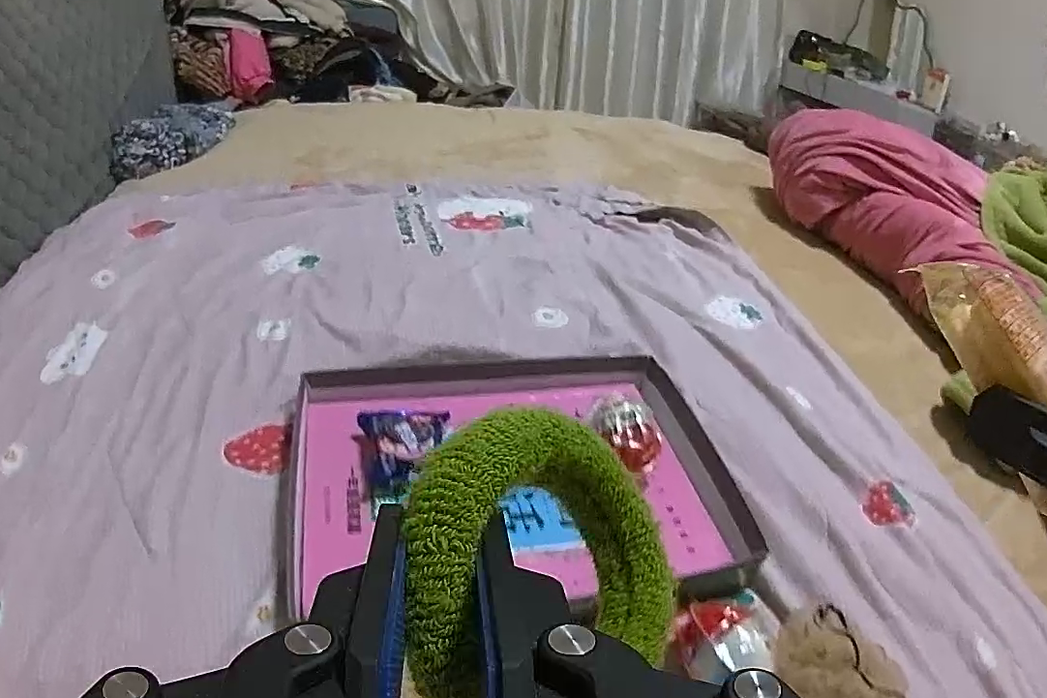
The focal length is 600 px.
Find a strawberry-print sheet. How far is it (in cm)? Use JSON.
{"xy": [70, 480], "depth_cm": 38.5}
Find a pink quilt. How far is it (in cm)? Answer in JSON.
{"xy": [892, 189], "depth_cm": 73.3}
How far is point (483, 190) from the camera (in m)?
0.931
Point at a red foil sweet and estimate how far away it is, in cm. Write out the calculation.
Location: (626, 431)
Edges: (605, 398), (656, 461)
Size in pixels = √((656 - 605)² + (461 - 398)²) = 81 px
Actual size ≈ 5.9 cm
Distance from the camera = focal length · actual size / size in pixels = 600 · 5.9 / 81 = 43.7 cm
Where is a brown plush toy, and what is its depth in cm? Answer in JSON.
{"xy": [844, 664], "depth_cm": 23.9}
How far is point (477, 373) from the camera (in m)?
0.504
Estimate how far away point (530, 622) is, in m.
0.082
